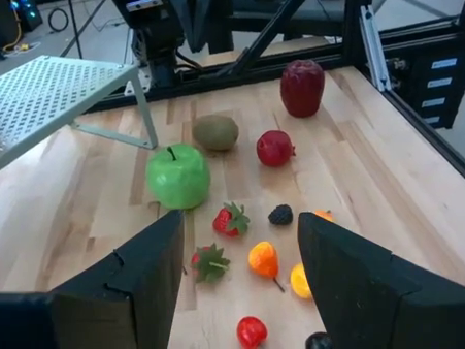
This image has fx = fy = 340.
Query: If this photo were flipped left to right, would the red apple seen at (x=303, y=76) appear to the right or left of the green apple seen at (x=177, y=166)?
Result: Left
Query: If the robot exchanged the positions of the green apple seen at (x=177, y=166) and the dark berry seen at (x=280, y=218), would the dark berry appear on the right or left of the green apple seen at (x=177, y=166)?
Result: Left
